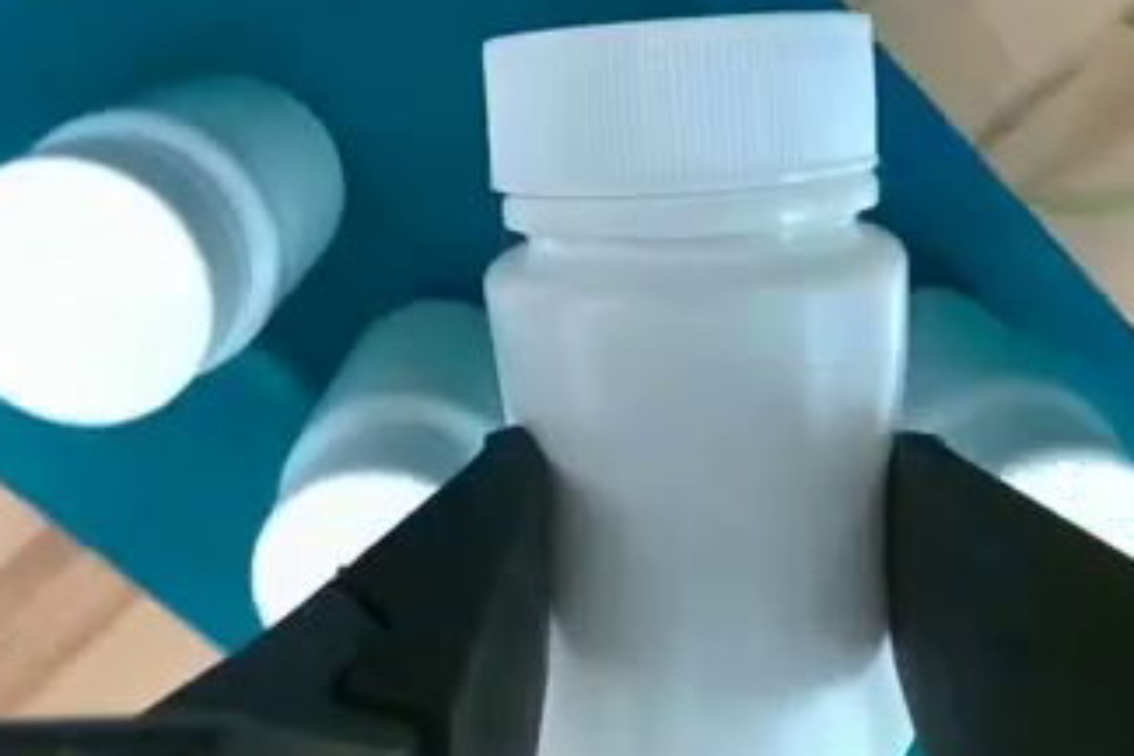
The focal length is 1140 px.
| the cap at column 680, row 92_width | 0.5 in |
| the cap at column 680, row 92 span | 1.3 in |
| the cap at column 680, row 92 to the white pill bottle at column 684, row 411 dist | 1.0 in |
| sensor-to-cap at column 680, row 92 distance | 3.5 in |
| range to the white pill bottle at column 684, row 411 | 3.6 in |
